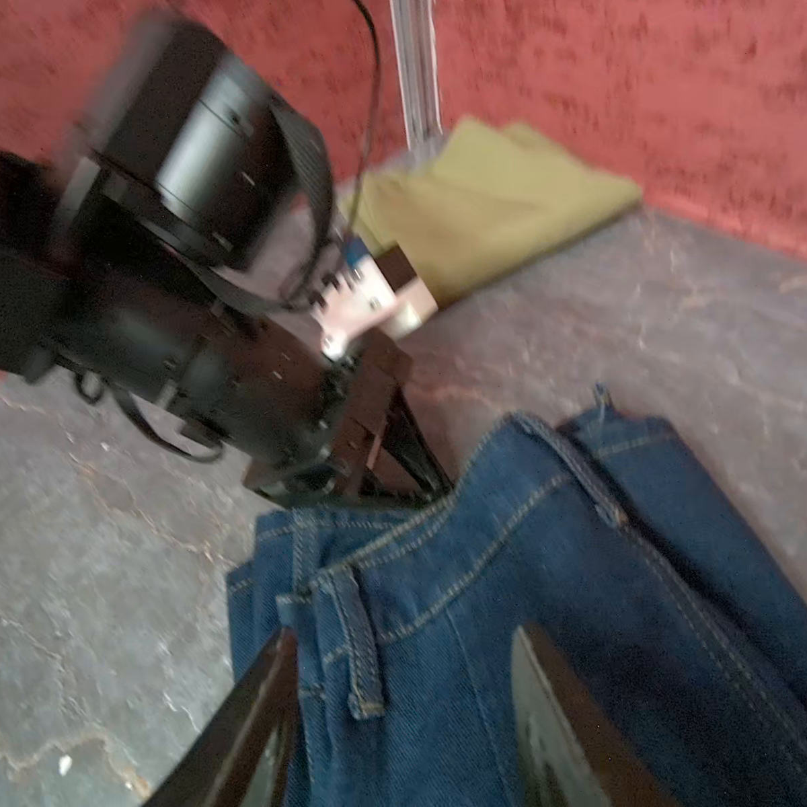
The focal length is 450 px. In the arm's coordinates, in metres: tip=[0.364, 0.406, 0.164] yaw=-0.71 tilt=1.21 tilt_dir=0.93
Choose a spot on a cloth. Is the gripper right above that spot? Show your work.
Cloth: pixel (588, 533)
Spot straight below the gripper: (449, 736)
Offset right in the image ≈ 0.067 m
Offset up in the image ≈ 0.065 m
Image right, in the arm's axes = (cos(yaw), sin(yaw)) = (cos(-0.71), sin(-0.71)) = (0.758, -0.652)
Image up, in the arm's axes = (-sin(yaw), cos(yaw)) = (0.652, 0.758)
Move = offset right * image right + offset up * image up = 0.067 * (0.758, -0.652) + 0.065 * (0.652, 0.758) = (0.093, 0.006) m
New position = tip + move = (0.364, 0.406) + (0.093, 0.006) = (0.457, 0.412) m
Length of the move = sqrt(0.093^2 + 0.006^2) = 0.093 m
Lined up (within 0.02 m)? 0.093 >= 0.02, so no
